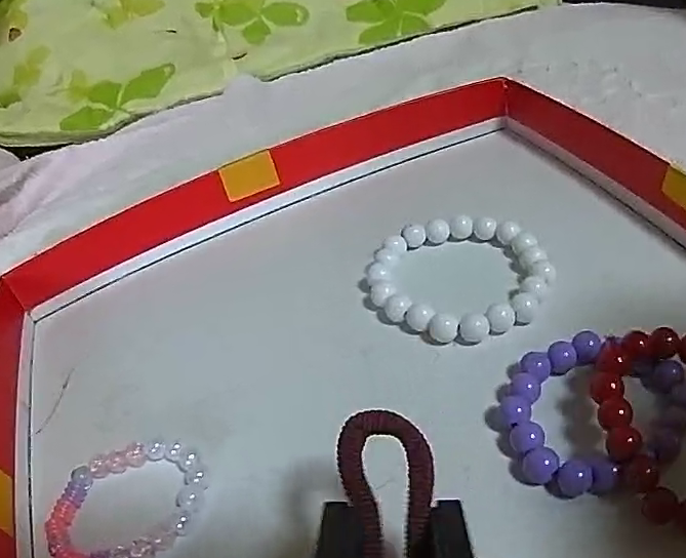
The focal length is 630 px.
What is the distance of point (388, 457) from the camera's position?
0.17 metres

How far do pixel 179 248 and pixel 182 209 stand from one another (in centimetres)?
1.8

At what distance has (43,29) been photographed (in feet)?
1.97

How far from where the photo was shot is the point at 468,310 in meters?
0.21

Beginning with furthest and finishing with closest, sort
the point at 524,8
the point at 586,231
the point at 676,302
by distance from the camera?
the point at 524,8
the point at 586,231
the point at 676,302

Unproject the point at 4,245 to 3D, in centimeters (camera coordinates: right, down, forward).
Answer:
(-22.8, -2.8, 38.1)

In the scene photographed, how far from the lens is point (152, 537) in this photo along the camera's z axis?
163 mm

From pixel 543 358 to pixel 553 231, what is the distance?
0.250ft

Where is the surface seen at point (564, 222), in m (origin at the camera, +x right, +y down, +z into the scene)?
(0.088, -0.024, 0.241)

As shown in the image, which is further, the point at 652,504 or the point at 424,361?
the point at 424,361

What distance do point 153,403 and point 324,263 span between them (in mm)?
86

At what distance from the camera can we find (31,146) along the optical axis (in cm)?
50.8

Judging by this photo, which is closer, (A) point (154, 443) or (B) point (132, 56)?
(A) point (154, 443)

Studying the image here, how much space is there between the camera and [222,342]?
0.737 ft

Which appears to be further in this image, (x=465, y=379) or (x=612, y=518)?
(x=465, y=379)

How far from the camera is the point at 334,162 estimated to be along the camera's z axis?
295 millimetres

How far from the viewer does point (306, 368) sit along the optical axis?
20.5 cm

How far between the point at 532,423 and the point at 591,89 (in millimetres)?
279

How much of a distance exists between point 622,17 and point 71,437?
1.767 feet

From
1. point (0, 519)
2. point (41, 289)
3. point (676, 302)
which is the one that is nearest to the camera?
point (0, 519)

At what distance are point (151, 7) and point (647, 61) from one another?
472 mm

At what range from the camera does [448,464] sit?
0.538 ft

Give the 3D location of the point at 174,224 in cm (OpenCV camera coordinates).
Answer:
(-7.7, -2.6, 28.1)
